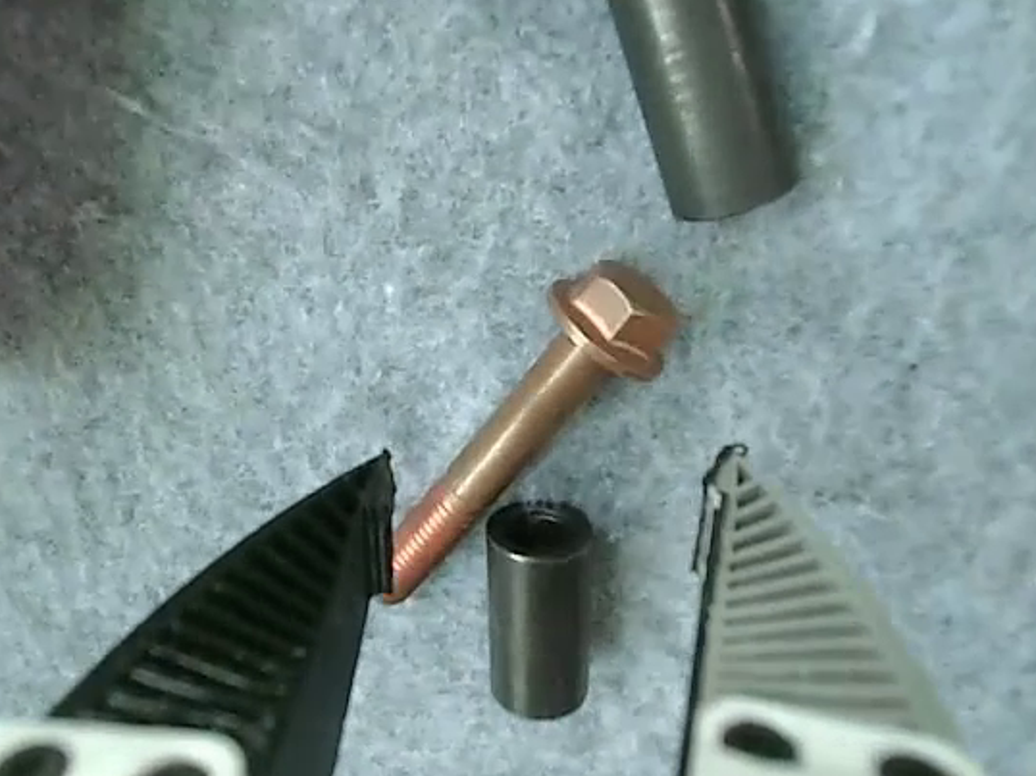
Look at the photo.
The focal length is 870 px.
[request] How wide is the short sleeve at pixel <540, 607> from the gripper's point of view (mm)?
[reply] around 17 millimetres
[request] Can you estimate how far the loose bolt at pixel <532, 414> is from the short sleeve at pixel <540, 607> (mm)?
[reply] around 33 millimetres
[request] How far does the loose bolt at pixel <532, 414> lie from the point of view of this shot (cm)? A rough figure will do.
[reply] around 14 centimetres
